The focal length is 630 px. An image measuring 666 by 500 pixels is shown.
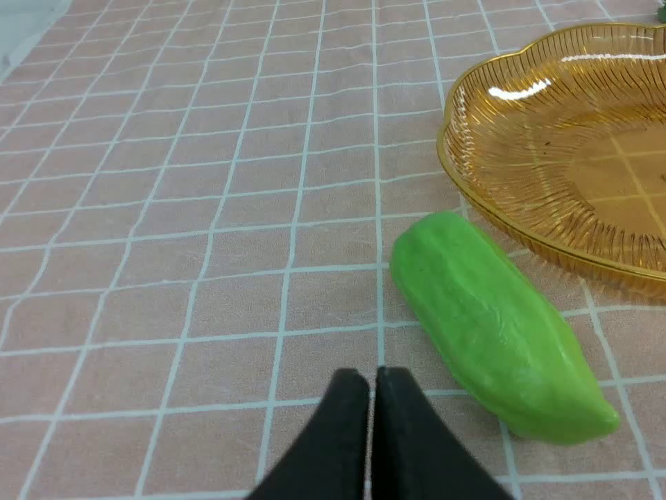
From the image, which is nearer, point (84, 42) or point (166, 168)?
point (166, 168)

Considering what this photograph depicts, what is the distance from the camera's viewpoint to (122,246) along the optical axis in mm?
367

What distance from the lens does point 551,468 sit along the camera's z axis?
8.90 inches

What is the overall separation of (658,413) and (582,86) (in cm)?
22.7

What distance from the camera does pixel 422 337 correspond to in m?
0.281

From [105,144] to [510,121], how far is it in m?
0.287

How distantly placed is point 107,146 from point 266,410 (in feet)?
0.912

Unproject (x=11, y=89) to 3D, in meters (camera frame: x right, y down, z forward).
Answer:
(-0.284, -0.141, 0.569)

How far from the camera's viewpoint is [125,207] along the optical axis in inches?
15.63

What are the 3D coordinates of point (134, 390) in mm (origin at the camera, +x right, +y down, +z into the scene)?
(-88, 63, 283)

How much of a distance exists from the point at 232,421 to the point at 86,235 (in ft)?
0.581

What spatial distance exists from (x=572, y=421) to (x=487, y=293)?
0.173ft

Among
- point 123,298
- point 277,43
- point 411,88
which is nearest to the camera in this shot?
point 123,298

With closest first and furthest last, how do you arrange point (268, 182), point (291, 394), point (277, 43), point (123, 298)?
point (291, 394), point (123, 298), point (268, 182), point (277, 43)

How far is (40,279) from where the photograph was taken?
354 mm

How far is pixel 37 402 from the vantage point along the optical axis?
287 mm

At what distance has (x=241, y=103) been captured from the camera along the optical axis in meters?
0.483

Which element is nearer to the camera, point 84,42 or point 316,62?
point 316,62

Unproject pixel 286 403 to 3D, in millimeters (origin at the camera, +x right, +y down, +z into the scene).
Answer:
(-19, 65, 265)

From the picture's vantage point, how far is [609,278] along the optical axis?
283 millimetres

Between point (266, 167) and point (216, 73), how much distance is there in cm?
16.5

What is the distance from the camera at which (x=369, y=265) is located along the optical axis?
12.68 inches
